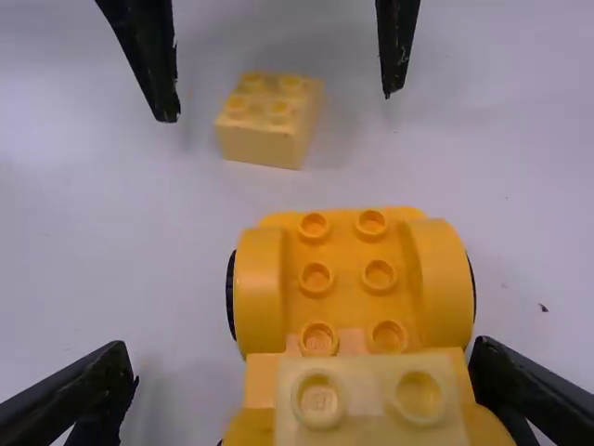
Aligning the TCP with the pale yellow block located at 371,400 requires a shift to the right.
